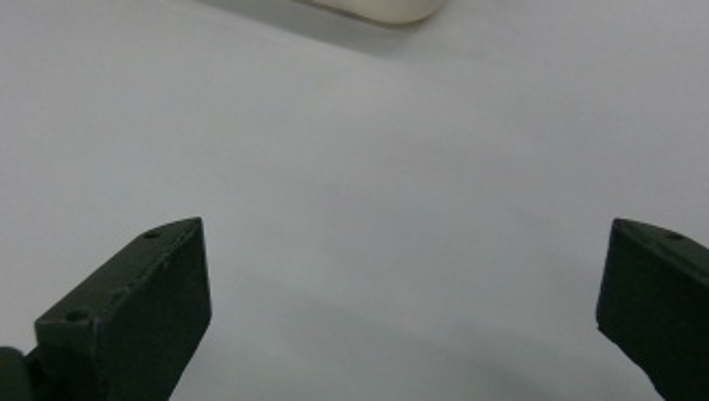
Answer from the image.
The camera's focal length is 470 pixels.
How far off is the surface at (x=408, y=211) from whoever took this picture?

0.147 m.

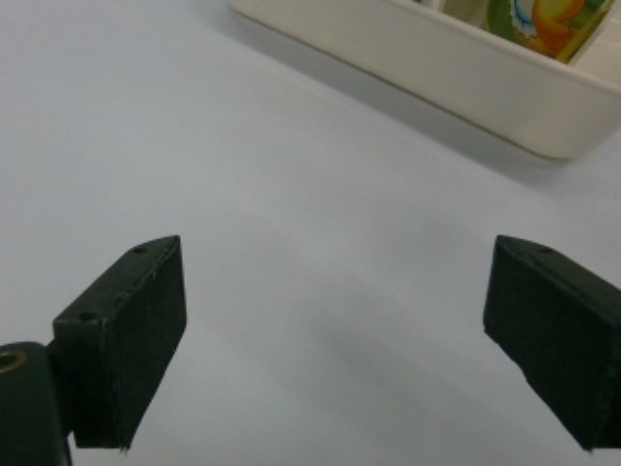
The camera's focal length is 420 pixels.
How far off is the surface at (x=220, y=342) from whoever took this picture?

0.150 m.

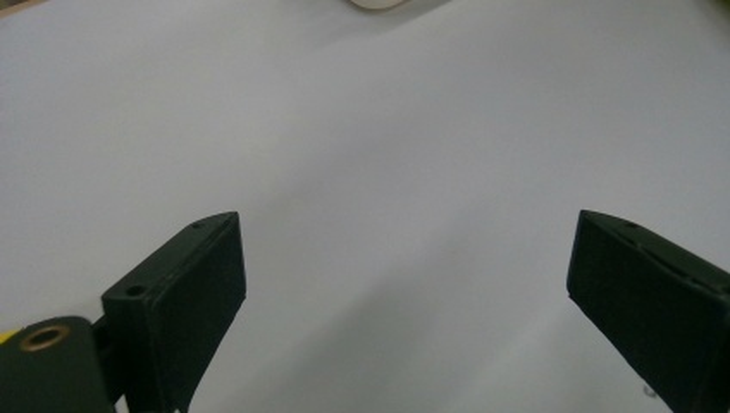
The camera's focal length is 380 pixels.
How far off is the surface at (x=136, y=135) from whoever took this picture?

0.212 m.

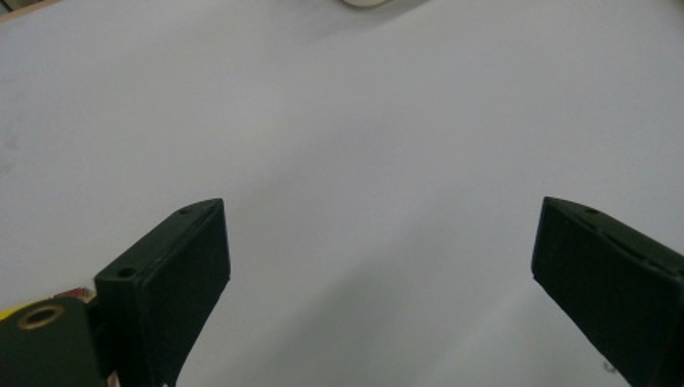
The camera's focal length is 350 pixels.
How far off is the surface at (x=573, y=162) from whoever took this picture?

0.177 m.

